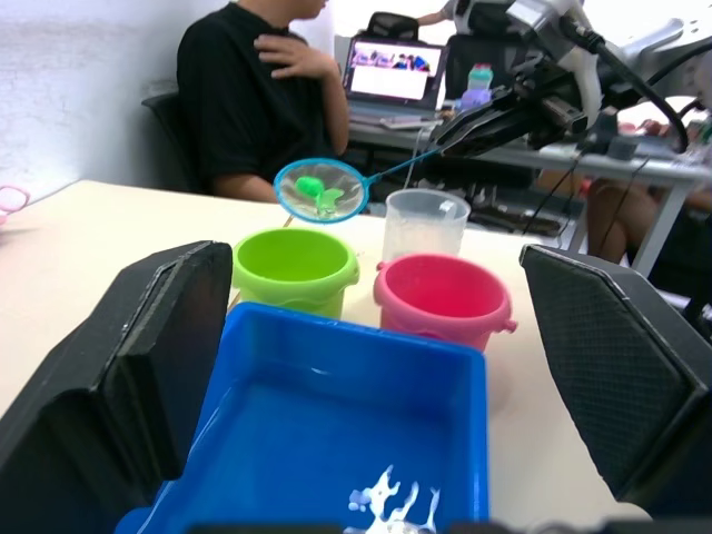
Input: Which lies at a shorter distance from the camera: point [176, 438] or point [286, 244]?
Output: That's point [176, 438].
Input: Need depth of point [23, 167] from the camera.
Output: Around 64.3 cm.
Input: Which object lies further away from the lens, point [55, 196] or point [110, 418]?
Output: Point [55, 196] is further.
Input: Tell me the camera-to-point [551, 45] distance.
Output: About 31.3 cm.
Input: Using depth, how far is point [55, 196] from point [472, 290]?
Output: Estimated: 67.0 cm.
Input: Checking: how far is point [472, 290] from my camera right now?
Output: I'd say 39.9 cm.
